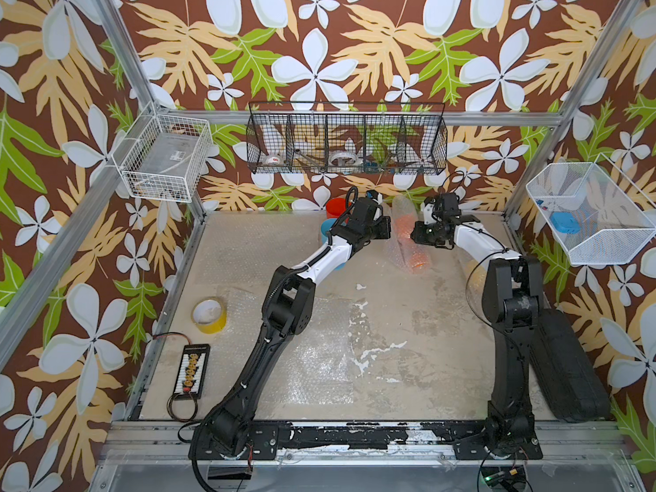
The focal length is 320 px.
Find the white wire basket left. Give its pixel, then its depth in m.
(164, 157), 0.875 m
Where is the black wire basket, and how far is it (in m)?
(304, 137), 1.019 m
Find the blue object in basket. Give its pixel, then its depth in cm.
(565, 222), 83.4 cm
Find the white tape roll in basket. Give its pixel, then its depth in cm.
(342, 154), 100.0 cm
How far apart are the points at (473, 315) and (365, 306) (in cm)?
32.5
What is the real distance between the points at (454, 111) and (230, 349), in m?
0.927
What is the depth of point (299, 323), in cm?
66.5
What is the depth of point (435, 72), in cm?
86.7
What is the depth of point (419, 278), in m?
1.052
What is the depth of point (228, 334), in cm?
91.7
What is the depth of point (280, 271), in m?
0.673
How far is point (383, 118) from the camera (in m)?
0.934
